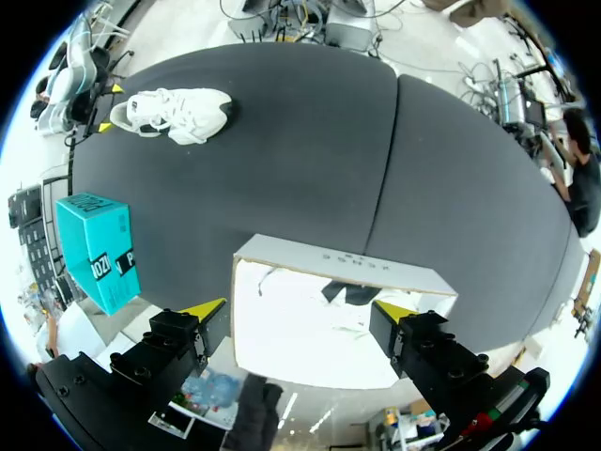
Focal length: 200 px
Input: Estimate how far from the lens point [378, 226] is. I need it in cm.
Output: Seen from the camera, point [378, 226] lies at a depth of 33.8 centimeters.
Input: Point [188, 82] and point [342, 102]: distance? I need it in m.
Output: The 3D distance between point [188, 82] and point [342, 102] comes to 0.338 meters.
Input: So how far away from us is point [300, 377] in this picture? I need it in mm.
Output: The distance between the lens and point [300, 377] is 336 millimeters.
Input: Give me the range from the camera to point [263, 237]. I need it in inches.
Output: From the viewpoint of this photo, point [263, 237] is 14.0 inches away.
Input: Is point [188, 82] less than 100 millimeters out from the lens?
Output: No.
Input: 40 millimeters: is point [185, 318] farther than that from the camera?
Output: Yes.
